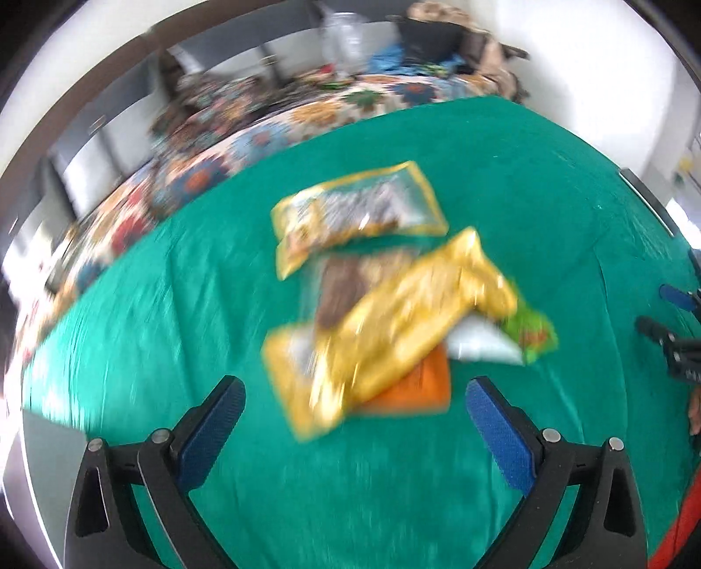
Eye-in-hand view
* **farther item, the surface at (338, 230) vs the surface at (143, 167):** the surface at (143, 167)
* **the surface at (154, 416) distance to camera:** 17.6 cm
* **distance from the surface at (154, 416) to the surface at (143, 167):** 93.6 cm
